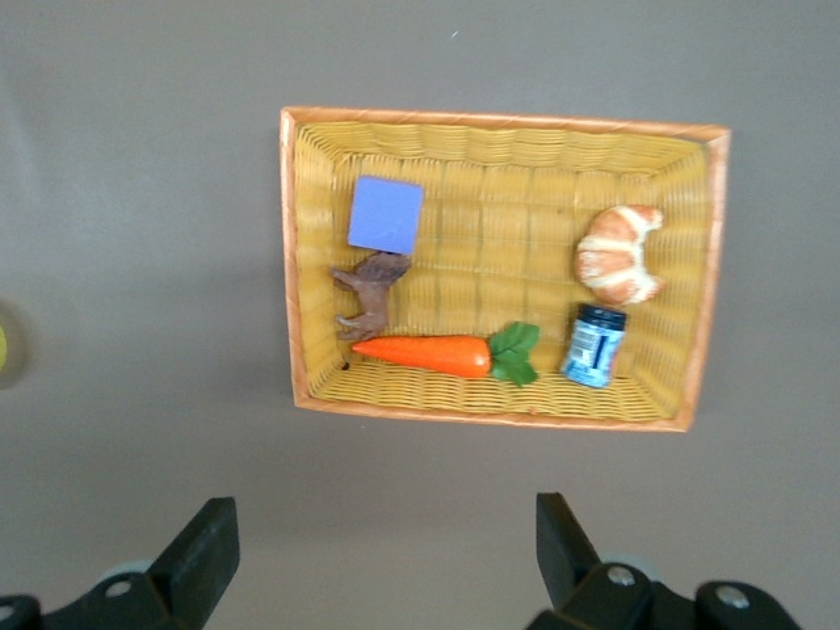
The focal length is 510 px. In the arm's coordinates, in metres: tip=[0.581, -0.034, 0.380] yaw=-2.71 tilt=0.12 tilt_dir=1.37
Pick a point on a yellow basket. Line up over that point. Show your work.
Yellow basket: pixel (515, 184)
Where the gripper would land: (434, 297)
Gap right in the picture ≈ 0.082 m
Gap up in the picture ≈ 0.114 m
Picture right, in the arm's axes = (cos(yaw), sin(yaw)) = (cos(-2.71), sin(-2.71)) = (-0.908, -0.418)
Picture up, in the arm's axes = (-sin(yaw), cos(yaw)) = (0.418, -0.908)
Move = gap right · picture right + gap up · picture up = 0.082 · (-0.908, -0.418) + 0.114 · (0.418, -0.908) = (-0.027, -0.138) m
Goal = tip + move = (0.581, -0.034) + (-0.027, -0.138) = (0.554, -0.172) m
Distance to move = √((-0.027)² + (-0.138)²) = 0.141 m
Lined up before the move (within 0.02 m)? 0.141 ≥ 0.02, so no
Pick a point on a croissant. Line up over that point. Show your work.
Croissant: pixel (610, 255)
Where the gripper would land: (434, 297)
Gap right in the picture ≈ 0.167 m
Gap up in the picture ≈ 0.047 m
Picture right, in the arm's axes = (cos(yaw), sin(yaw)) = (cos(-2.71), sin(-2.71)) = (-0.908, -0.418)
Picture up, in the arm's axes = (-sin(yaw), cos(yaw)) = (0.418, -0.908)
Move = gap right · picture right + gap up · picture up = 0.167 · (-0.908, -0.418) + 0.047 · (0.418, -0.908) = (-0.132, -0.112) m
Goal = tip + move = (0.581, -0.034) + (-0.132, -0.112) = (0.449, -0.146) m
Distance to move = √((-0.132)² + (-0.112)²) = 0.173 m
Lined up before the move (within 0.02 m)? 0.173 ≥ 0.02, so no
